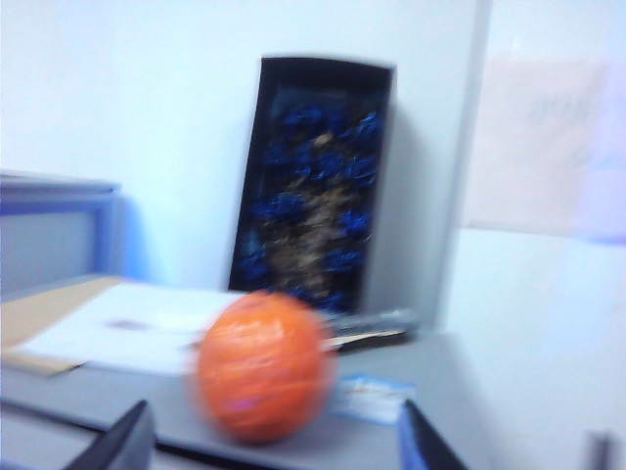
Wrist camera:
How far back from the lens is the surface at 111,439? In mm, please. 82 millimeters
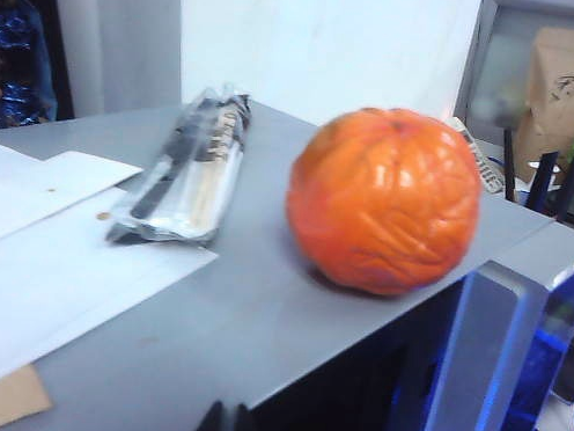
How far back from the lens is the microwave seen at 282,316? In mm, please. 200 millimeters
